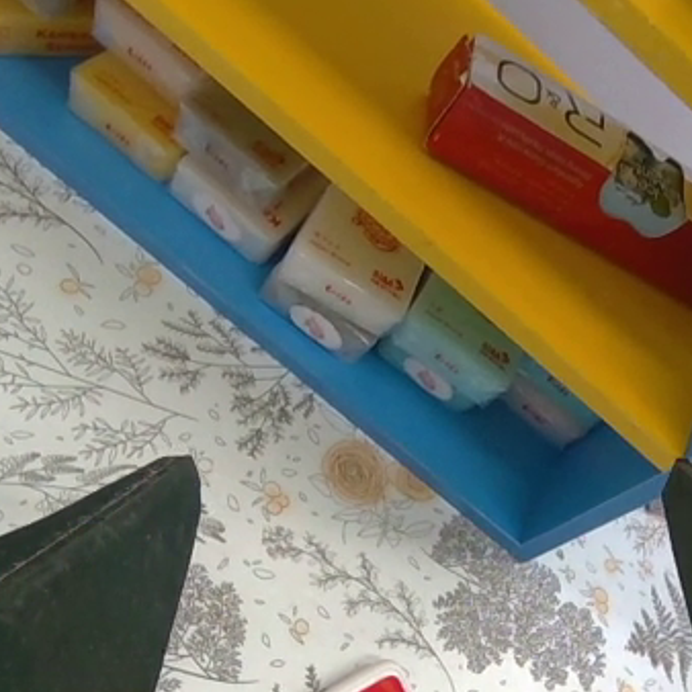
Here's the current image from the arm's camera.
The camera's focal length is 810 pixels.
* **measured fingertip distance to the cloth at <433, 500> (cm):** 32.4
